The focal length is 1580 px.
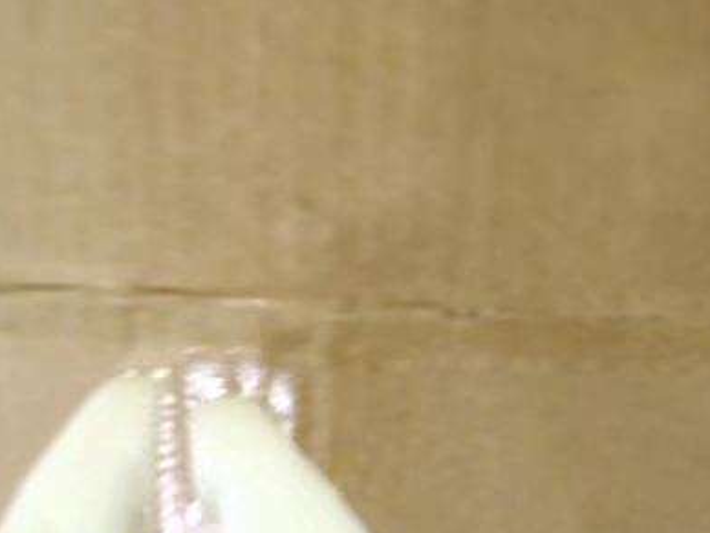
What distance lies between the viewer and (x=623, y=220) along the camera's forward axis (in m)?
0.160

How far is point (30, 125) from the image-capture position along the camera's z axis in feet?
0.515

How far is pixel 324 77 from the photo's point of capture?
0.154 m

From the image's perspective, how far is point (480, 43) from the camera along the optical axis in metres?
0.153

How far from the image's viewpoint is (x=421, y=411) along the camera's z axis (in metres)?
0.166

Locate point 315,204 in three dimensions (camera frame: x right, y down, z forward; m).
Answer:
(-0.004, -0.006, 0.158)

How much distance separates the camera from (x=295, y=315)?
0.163m

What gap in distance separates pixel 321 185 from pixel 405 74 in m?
0.014

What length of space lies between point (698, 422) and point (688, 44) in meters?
0.041

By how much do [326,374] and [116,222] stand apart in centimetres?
2.7

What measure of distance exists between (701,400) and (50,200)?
0.071 metres

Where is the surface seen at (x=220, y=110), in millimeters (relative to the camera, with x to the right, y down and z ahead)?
(-13, -16, 156)

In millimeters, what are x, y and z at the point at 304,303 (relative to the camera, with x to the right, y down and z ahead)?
(-5, 4, 162)

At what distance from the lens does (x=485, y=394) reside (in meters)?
0.166

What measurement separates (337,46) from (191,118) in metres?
0.016

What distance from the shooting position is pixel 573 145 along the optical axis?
15.6 cm

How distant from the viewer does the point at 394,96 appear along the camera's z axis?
15.5 cm
